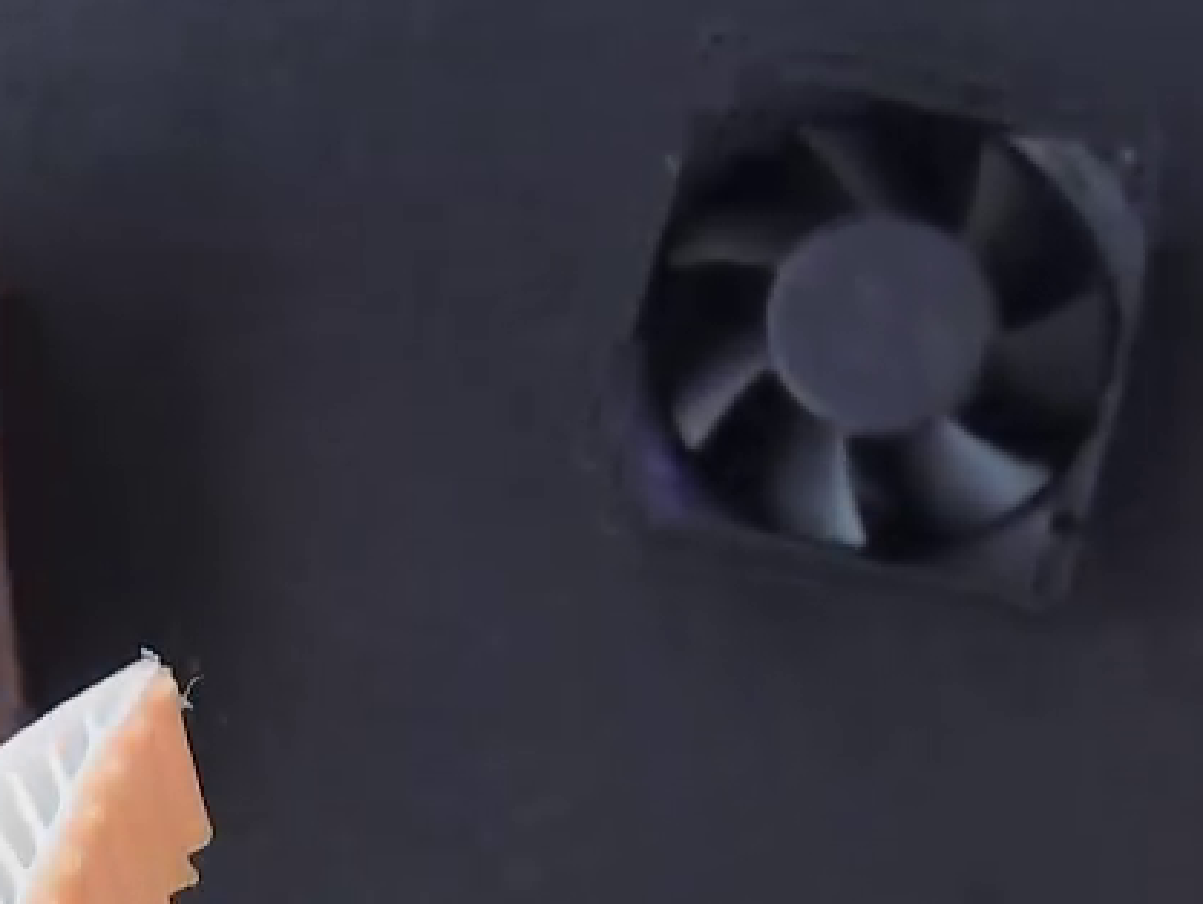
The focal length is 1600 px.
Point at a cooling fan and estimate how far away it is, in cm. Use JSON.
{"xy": [896, 289], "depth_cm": 29.8}
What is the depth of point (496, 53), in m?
0.347
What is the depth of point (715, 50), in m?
0.329
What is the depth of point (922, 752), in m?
0.317
